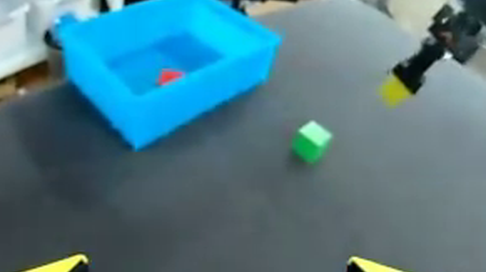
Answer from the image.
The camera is 27.5 centimetres above the table.
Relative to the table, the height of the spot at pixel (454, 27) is 21.4 centimetres.
